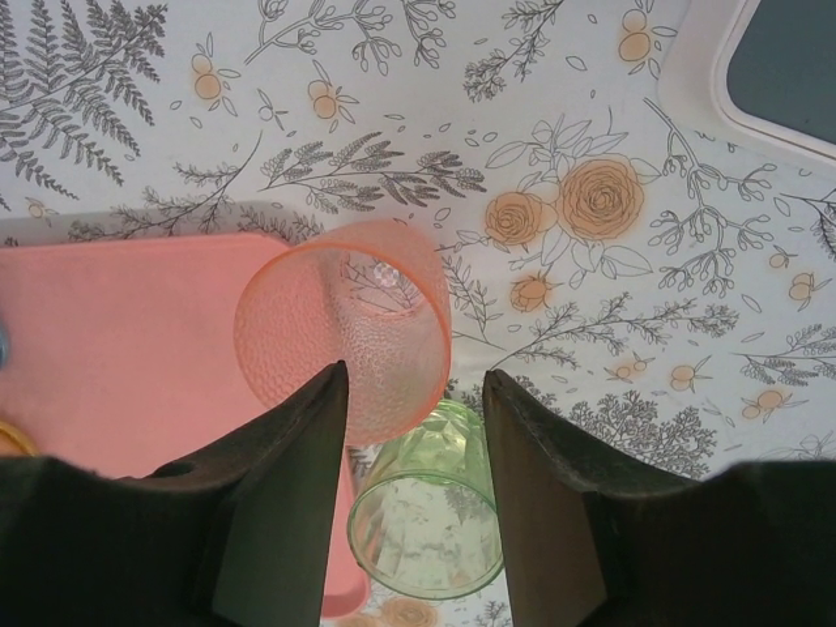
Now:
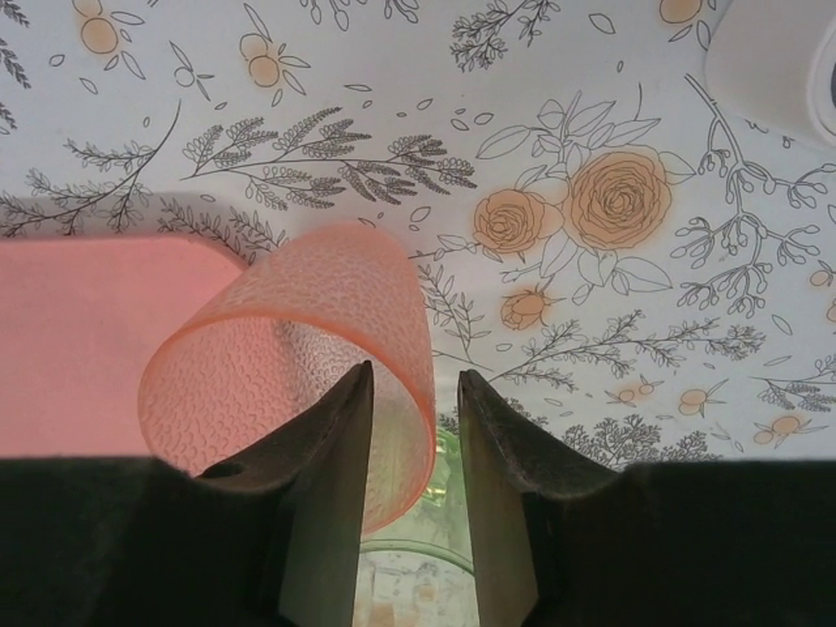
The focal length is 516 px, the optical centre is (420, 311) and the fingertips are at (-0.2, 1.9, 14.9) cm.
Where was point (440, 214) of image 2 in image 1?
[458, 214]
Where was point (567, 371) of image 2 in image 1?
[569, 350]
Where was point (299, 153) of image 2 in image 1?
[349, 168]
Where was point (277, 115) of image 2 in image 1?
[333, 139]
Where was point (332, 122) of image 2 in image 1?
[374, 143]
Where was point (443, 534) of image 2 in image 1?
[462, 469]
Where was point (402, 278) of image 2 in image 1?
[429, 268]
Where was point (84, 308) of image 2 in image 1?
[172, 298]
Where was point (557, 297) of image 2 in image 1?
[556, 282]
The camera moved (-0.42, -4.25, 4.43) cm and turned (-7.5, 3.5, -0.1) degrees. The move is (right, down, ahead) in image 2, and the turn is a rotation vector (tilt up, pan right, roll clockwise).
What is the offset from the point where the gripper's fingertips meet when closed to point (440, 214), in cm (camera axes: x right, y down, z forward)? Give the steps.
Same point in image 1: (458, 214)
Lens distortion: small
Without the rotation = (458, 214) rotated by (7.5, -3.5, 0.1) degrees = (427, 142)
Disparity in y = 142 - 214 = -72 px
Pixels from centre = 142 - 311 = -169 px
Depth = (focal length * move down - pixels from centre * move ahead) / disparity = (516 * (-4.25) - (-169) * 4.43) / (-72) = (-2193 - (-748.67)) / (-72) = -1444.33 / (-72) = 20.1 cm
Right of the camera = (x - centre x) * depth / focal length = (440 - 420) * 20.1 / 516 = 0.8 cm
Down from the camera = (y - centre y) * depth / focal length = (214 - 311) * 20.1 / 516 = -3.8 cm
From the fingertips = (right, down, depth) - fingertips = (0.8, -3.8, 20.1) - (-0.2, 1.9, 14.9) = (1.0, -5.7, 5.2) cm
Would closing now pinch that exact spot? no
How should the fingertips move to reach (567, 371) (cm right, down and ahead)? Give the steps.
Same point in image 1: (569, 350)
Lens distortion: small
Without the rotation = (569, 350) rotated by (7.5, -3.5, 0.1) degrees = (535, 282)
Disparity in y = 282 - 371 = -89 px
Pixels from centre = 282 - 311 = -29 px
Depth = (focal length * move down - pixels from centre * move ahead) / disparity = (516 * (-4.25) - (-29) * 4.43) / (-89) = (-2193 - (-128.47)) / (-89) = -2064.53 / (-89) = 23.2 cm
Right of the camera = (x - centre x) * depth / focal length = (567 - 420) * 23.2 / 516 = 6.6 cm
Down from the camera = (y - centre y) * depth / focal length = (371 - 311) * 23.2 / 516 = 2.7 cm
From the fingertips = (right, down, depth) - fingertips = (6.6, 2.7, 23.2) - (-0.2, 1.9, 14.9) = (6.8, 0.8, 8.3) cm
Would closing now pinch that exact spot? no
